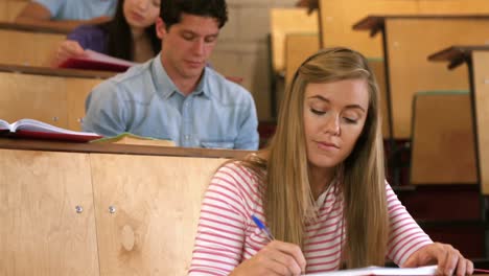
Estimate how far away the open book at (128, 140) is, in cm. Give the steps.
Endpoints: (90, 141), (175, 146)
Actual span ≈ 16.1 cm
Span in the image = √((175 − 90)² + (146 − 141)²) = 85 px
Focal length ≈ 1500 px
Distance from the camera = focal length × actual span ÷ span in the image = 1500 × 16.1 ÷ 85 = 284.1 cm
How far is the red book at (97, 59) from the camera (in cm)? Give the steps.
Endpoints: (67, 59), (135, 64)
Actual span ≈ 18.2 cm
Span in the image = √((135 − 67)² + (64 − 59)²) = 68 px
Distance from the camera = focal length × actual span ÷ span in the image = 1500 × 18.2 ÷ 68 = 401.5 cm
